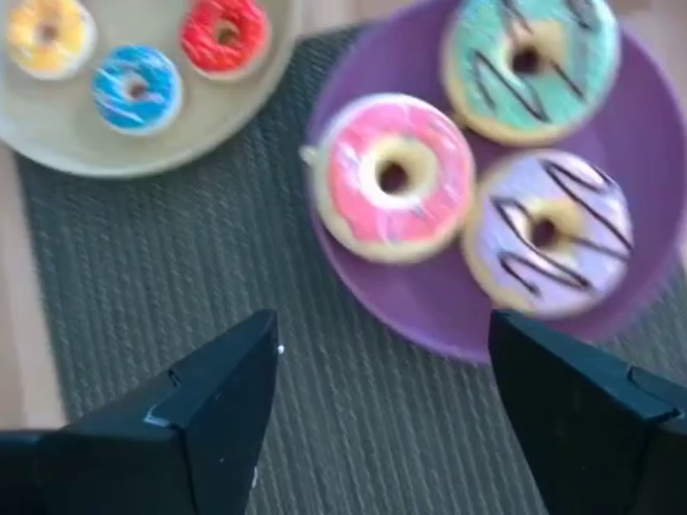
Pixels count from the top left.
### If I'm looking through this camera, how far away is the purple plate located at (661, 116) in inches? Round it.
10 inches

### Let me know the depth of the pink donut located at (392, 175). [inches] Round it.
9 inches

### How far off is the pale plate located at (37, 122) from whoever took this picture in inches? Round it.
10 inches

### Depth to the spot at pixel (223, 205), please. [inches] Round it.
11 inches

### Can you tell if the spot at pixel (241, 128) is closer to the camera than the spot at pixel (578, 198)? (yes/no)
No

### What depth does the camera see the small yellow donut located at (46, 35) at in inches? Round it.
10 inches

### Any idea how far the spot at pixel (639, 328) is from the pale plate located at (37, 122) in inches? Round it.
14 inches

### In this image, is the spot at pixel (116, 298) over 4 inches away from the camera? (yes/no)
Yes

